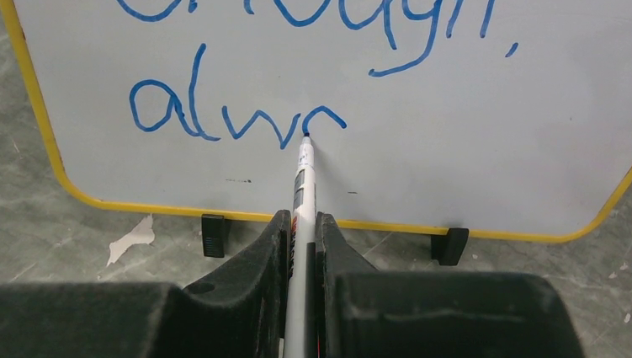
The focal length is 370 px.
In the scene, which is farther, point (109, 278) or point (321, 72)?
point (109, 278)

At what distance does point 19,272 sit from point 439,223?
26.7 centimetres

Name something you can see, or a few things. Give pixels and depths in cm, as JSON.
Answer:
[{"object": "white marker", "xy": [302, 191], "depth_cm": 15.9}]

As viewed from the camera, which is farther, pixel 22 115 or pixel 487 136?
pixel 22 115

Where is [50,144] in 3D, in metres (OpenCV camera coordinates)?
(-0.147, -0.019, 0.203)

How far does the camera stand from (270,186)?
222 millimetres

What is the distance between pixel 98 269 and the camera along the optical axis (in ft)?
0.766

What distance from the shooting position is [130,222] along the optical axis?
24.5cm

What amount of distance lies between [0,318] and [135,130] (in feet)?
0.603

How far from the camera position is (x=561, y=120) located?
0.199 meters

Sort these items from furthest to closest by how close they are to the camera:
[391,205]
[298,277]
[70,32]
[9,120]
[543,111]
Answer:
[9,120] → [391,205] → [543,111] → [70,32] → [298,277]

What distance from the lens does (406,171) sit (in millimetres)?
216

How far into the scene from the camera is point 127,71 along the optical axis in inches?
7.14

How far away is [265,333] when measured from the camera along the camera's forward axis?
0.261ft

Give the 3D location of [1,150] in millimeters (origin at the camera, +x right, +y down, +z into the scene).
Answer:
(-213, -19, 248)

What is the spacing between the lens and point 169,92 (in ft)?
0.616

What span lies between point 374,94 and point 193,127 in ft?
0.325

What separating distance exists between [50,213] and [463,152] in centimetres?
26.4
